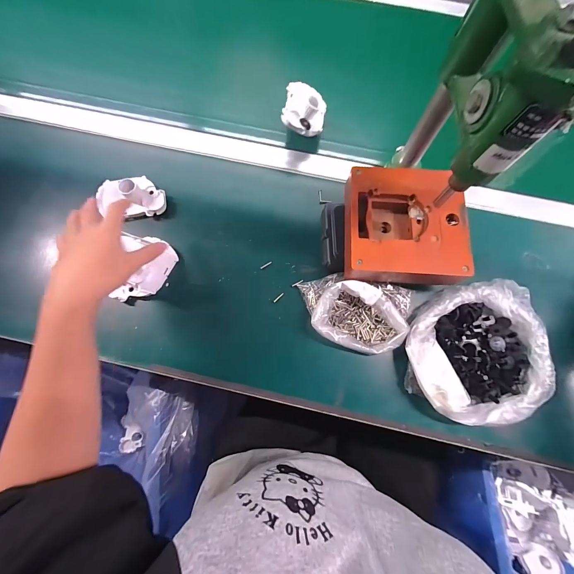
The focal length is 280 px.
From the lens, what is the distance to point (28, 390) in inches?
9.99

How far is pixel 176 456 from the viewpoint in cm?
48.6

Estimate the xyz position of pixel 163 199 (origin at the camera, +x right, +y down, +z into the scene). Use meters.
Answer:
(-0.190, -0.134, 0.427)

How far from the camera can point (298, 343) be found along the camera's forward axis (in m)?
0.39

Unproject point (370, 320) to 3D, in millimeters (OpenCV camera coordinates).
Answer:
(117, 47, 390)

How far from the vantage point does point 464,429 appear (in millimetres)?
359

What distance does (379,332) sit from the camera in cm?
38.4

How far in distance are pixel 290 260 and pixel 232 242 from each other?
0.310 feet

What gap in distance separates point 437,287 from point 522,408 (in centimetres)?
17.8

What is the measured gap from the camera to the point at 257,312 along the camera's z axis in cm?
40.1

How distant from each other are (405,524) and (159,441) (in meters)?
0.39

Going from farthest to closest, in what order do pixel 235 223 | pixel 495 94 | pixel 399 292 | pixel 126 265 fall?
pixel 235 223
pixel 399 292
pixel 126 265
pixel 495 94

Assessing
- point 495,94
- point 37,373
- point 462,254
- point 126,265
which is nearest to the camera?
point 495,94

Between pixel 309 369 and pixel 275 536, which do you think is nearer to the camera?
pixel 275 536

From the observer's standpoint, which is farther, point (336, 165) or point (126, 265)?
point (336, 165)

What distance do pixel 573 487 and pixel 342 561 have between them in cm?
59.1

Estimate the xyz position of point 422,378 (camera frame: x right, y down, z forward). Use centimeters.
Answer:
(16.9, 11.3, 34.5)

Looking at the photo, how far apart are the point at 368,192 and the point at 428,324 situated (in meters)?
0.19

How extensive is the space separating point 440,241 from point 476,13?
211mm

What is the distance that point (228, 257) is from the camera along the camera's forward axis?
0.42 metres

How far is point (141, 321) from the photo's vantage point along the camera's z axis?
0.39m

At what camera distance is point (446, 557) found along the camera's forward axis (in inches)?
9.16

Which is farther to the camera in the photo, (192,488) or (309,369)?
(192,488)
